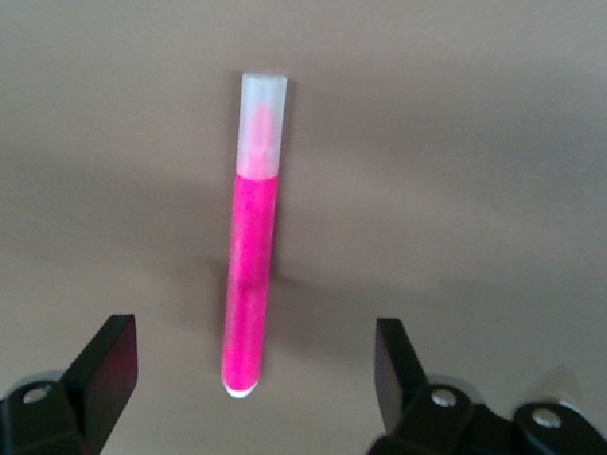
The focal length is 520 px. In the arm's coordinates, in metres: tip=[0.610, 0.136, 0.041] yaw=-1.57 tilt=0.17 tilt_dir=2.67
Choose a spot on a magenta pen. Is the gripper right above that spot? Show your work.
Magenta pen: pixel (249, 256)
Going straight down, the gripper lands at: (273, 275)
Error right in the picture: about -0.009 m
Error up in the picture: about 0.011 m
Picture right, in the arm's axes = (cos(yaw), sin(yaw)) = (cos(-1.57), sin(-1.57)) = (0.001, -1.000)
Picture up, in the arm's axes = (-sin(yaw), cos(yaw)) = (1.000, 0.001)
Move = error right * picture right + error up * picture up = -0.009 * (0.001, -1.000) + 0.011 * (1.000, 0.001) = (0.011, 0.009) m
Goal = tip + move = (0.610, 0.136) + (0.011, 0.009) = (0.621, 0.145) m
Distance to move = sqrt(0.011^2 + 0.009^2) = 0.014 m
Lined up (within 0.02 m)? 0.014 < 0.02, so yes
